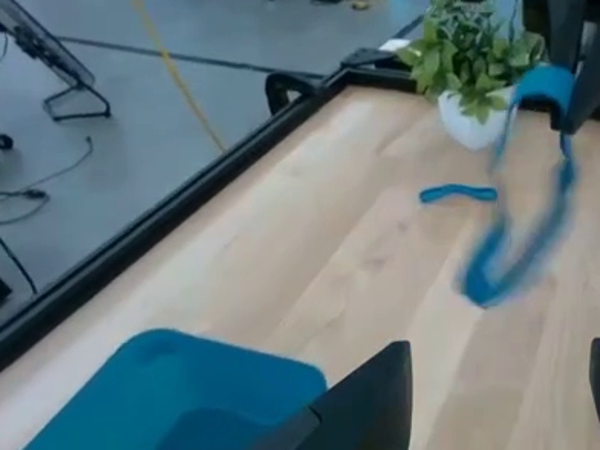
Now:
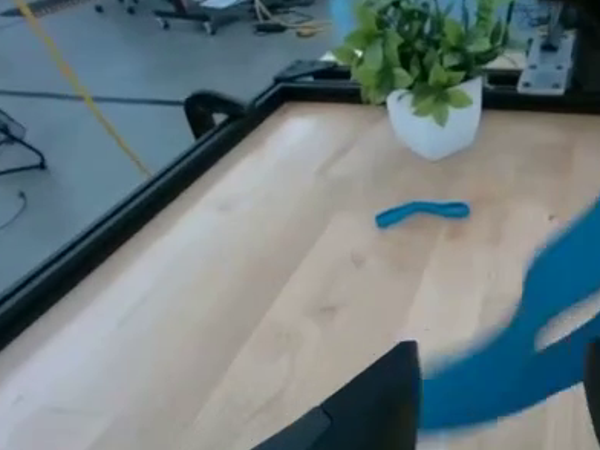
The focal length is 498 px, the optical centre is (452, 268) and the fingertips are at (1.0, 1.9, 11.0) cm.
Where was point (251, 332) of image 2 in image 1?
[317, 272]
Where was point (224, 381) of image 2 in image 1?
[296, 306]
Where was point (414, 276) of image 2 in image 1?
[446, 244]
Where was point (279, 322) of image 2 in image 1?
[339, 267]
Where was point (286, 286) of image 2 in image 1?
[345, 241]
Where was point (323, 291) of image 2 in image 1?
[374, 247]
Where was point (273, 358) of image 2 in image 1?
[333, 292]
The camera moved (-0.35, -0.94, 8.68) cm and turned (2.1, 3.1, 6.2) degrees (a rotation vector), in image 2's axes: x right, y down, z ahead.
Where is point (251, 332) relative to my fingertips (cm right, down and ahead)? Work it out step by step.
Same point in image 1: (317, 272)
Lens distortion: small
Corrected for the turn = (317, 272) rotated by (-2.1, -3.1, -6.2) degrees = (290, 307)
Disparity in x = 290 − 251 = 39 px
Pixels from centre = 290 − 452 = -162 px
Depth = (focal length × move right − pixels from centre × move ahead) / disparity = (498 × (-0.35) − (-162) × 8.68) / 39 = (-174.3 − (-1406.16)) / 39 = 1231.86 / 39 = 31.6 cm
Right of the camera = (x − centre x) × depth / focal length = (251 − 452) × 31.6 / 498 = -12.8 cm
Down from the camera = (y − centre y) × depth / focal length = (332 − 268) × 31.6 / 498 = 4.1 cm
From the fingertips = (right, down, depth) − fingertips = (-12.8, 4.1, 31.6) − (1.0, 1.9, 11.0) = (-13.8, 2.2, 20.6) cm
Is that point where the fingertips would close? no
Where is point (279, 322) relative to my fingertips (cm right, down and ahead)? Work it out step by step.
Same point in image 1: (339, 267)
Lens distortion: small
Corrected for the turn = (339, 267) rotated by (-2.1, -3.1, -6.2) degrees = (312, 299)
Disparity in x = 312 − 279 = 33 px
Pixels from centre = 312 − 452 = -140 px
Depth = (focal length × move right − pixels from centre × move ahead) / disparity = (498 × (-0.35) − (-140) × 8.68) / 33 = (-174.3 − (-1215.2)) / 33 = 1040.9 / 33 = 31.5 cm
Right of the camera = (x − centre x) × depth / focal length = (279 − 452) × 31.5 / 498 = -10.9 cm
Down from the camera = (y − centre y) × depth / focal length = (322 − 268) × 31.5 / 498 = 3.4 cm
From the fingertips = (right, down, depth) − fingertips = (-10.9, 3.4, 31.5) − (1.0, 1.9, 11.0) = (-11.9, 1.5, 20.5) cm
Is that point where the fingertips would close? no
